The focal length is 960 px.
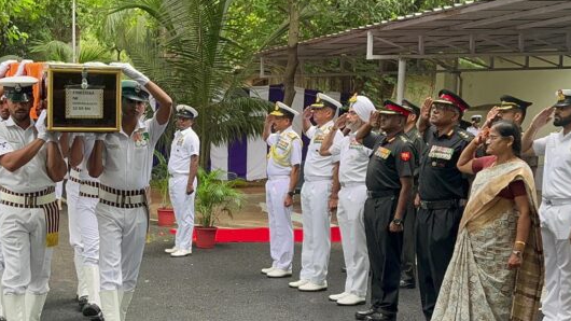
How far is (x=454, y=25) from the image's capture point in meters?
14.1

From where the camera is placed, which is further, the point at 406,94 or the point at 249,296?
the point at 406,94

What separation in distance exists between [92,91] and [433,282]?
3080 millimetres

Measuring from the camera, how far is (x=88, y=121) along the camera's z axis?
5.91 meters

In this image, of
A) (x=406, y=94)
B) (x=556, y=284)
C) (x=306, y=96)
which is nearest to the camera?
(x=556, y=284)

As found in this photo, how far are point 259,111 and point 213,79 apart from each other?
5.09 feet

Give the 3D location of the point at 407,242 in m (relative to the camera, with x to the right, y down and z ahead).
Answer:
(1.28, 0.87, 10.20)

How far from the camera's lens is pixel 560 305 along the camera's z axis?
781 centimetres

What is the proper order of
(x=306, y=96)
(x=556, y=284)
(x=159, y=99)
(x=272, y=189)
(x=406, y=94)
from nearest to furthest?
(x=159, y=99) < (x=556, y=284) < (x=272, y=189) < (x=306, y=96) < (x=406, y=94)

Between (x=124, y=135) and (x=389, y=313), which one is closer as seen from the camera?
(x=124, y=135)

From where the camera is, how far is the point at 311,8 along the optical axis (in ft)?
59.7

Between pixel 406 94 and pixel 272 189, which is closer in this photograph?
pixel 272 189

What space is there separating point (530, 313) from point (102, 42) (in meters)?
20.2

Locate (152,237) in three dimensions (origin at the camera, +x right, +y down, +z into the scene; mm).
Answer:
(-1827, 1057, 13077)

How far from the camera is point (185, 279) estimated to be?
32.5 ft

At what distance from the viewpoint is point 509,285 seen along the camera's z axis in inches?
255

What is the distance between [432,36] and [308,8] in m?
3.08

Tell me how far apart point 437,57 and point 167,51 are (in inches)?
188

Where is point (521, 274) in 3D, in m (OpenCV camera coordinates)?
(1.56, 0.76, 6.47)

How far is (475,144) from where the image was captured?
6.90 m

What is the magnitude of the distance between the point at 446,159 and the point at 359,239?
6.36ft

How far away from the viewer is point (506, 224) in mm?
6510

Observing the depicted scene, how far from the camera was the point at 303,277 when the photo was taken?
973 centimetres
